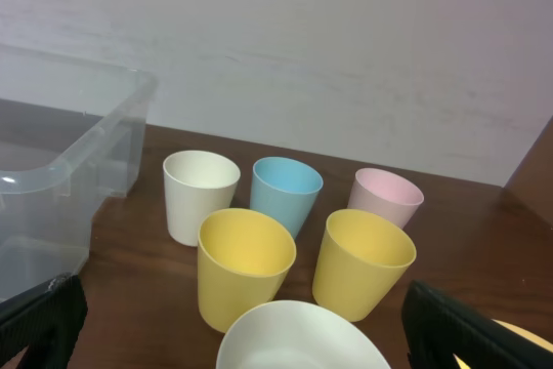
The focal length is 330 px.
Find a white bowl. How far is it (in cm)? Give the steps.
Location: (290, 334)
Opposite edges: (225, 334), (363, 334)
Apparent size = 363 - 225 = 138 px
Actual size ≈ 10.0 cm
Distance = focal length · actual size / apparent size = 330 · 10.0 / 138 = 23.9 cm
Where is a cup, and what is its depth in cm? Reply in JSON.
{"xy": [381, 242], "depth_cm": 31.1}
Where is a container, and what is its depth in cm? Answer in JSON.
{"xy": [24, 158], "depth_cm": 41.7}
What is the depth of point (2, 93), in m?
0.394
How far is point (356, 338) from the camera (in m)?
0.238
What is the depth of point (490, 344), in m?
0.062
